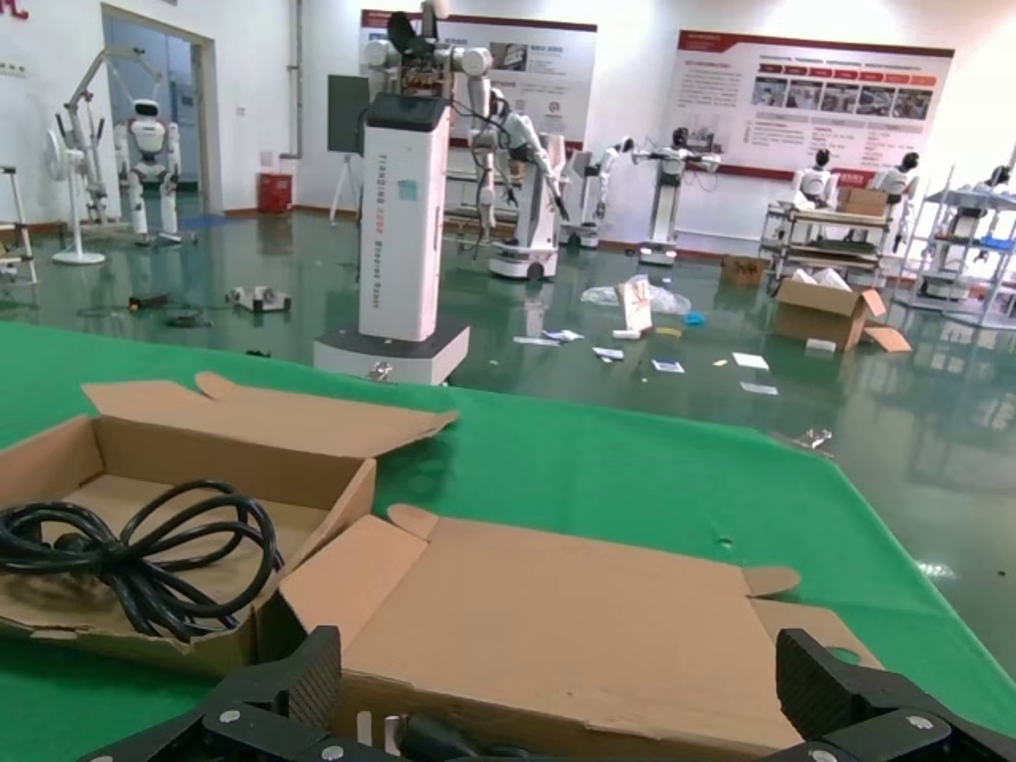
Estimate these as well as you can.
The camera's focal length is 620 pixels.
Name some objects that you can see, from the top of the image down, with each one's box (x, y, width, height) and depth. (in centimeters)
- white humanoid robot: [313, 0, 182, 384]; 265.4 cm
- red and white poster: [360, 10, 237, 138]; 640.7 cm
- red and white poster: [665, 30, 289, 154]; 614.7 cm
- white humanoid robot: [471, 89, 97, 190]; 567.6 cm
- white humanoid robot: [114, 98, 69, 148]; 534.0 cm
- white humanoid robot: [632, 129, 89, 136]; 633.7 cm
- white standing fan: [46, 130, 60, 135]; 482.1 cm
- white humanoid robot: [562, 137, 73, 112]; 671.0 cm
- white humanoid robot: [776, 149, 62, 92]; 602.6 cm
- white humanoid robot: [868, 152, 51, 102]; 580.4 cm
- metal utility cart: [0, 165, 38, 119]; 400.2 cm
- red box: [259, 173, 33, 41]; 673.2 cm
- metal utility cart: [892, 173, 124, 157]; 555.6 cm
- metal utility cart: [760, 203, 132, 86]; 594.1 cm
- white plastic bag: [581, 275, 111, 39]; 505.8 cm
- open cardboard box: [775, 279, 136, 73]; 461.3 cm
- open cardboard box: [0, 373, 456, 302]; 49.5 cm
- coiled black cable: [0, 479, 283, 162]; 40.5 cm
- open cardboard box: [281, 506, 597, 256]; 34.2 cm

